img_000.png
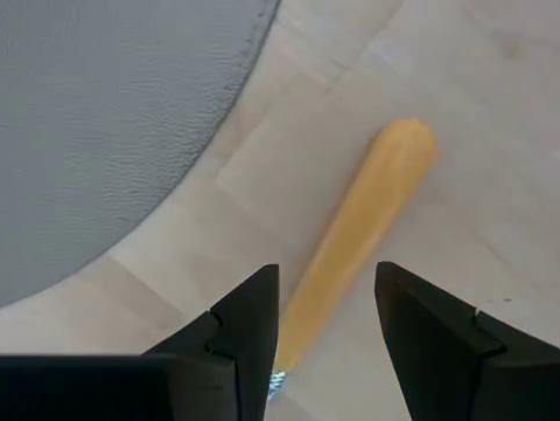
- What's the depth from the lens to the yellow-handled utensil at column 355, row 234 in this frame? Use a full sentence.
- The camera depth at the yellow-handled utensil at column 355, row 234 is 124 mm.
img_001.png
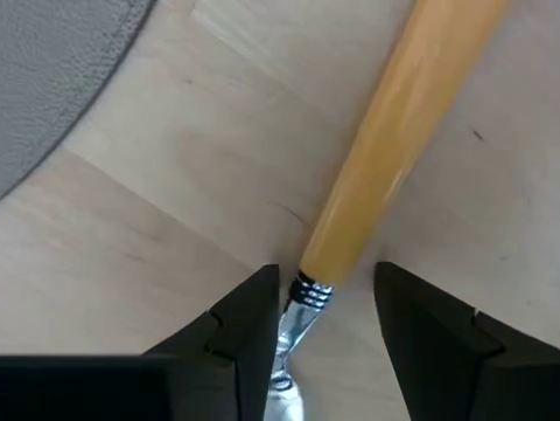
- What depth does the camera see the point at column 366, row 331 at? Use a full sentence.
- The range from the camera to the point at column 366, row 331 is 113 mm.
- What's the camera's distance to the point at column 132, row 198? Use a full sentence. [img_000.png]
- From the look of it, the point at column 132, row 198 is 134 mm from the camera.
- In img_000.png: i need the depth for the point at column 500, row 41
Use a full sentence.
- The camera sees the point at column 500, row 41 at a depth of 117 mm.
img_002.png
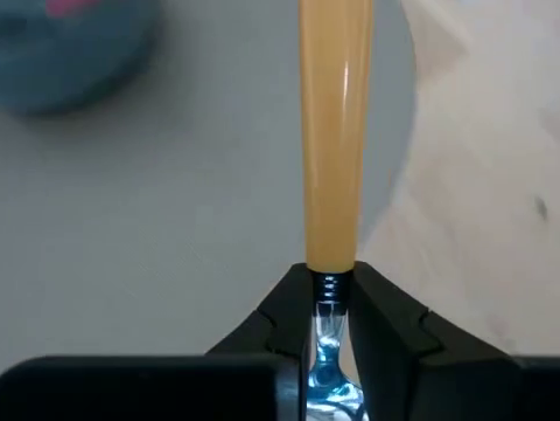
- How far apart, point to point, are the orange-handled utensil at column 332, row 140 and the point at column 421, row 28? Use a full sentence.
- Taking depth into account, the orange-handled utensil at column 332, row 140 and the point at column 421, row 28 are 198 mm apart.
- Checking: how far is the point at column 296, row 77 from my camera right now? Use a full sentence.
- In camera coordinates, the point at column 296, row 77 has a depth of 228 mm.
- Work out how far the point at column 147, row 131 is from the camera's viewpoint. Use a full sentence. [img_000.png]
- The camera is separated from the point at column 147, row 131 by 129 mm.
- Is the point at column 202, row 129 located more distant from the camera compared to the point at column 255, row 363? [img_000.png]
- yes
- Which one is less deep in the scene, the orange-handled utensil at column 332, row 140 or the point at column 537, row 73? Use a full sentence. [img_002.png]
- Out of the orange-handled utensil at column 332, row 140 and the point at column 537, row 73, closest to the camera is the orange-handled utensil at column 332, row 140.
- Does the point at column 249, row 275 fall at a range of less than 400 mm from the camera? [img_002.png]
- yes
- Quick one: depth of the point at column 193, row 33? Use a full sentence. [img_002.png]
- Measured from the camera, the point at column 193, row 33 is 247 mm away.
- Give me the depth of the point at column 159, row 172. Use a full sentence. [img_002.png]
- The distance from the camera to the point at column 159, row 172 comes out to 214 mm.
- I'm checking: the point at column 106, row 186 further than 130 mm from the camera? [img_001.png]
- no
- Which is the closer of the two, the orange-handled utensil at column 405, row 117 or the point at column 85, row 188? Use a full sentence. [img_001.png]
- Of the point at column 85, row 188 and the orange-handled utensil at column 405, row 117, the one nearer the lens is the orange-handled utensil at column 405, row 117.
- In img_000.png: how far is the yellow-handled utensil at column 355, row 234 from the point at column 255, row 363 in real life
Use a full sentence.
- The estimated distance from the yellow-handled utensil at column 355, row 234 to the point at column 255, row 363 is 64 mm.
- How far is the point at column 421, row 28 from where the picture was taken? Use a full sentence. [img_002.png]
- The range from the camera to the point at column 421, row 28 is 233 mm.
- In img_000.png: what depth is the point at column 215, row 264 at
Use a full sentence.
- The point at column 215, row 264 lies at roughly 139 mm from the camera.
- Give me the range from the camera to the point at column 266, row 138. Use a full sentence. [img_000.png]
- Relative to the camera, the point at column 266, row 138 sits at a depth of 127 mm.
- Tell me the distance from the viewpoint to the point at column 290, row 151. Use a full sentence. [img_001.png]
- Along the camera's viewing axis, the point at column 290, row 151 is 97 mm out.
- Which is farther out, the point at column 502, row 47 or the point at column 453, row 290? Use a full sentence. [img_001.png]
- From the camera's viewpoint, the farther of the point at column 502, row 47 and the point at column 453, row 290 is the point at column 453, row 290.
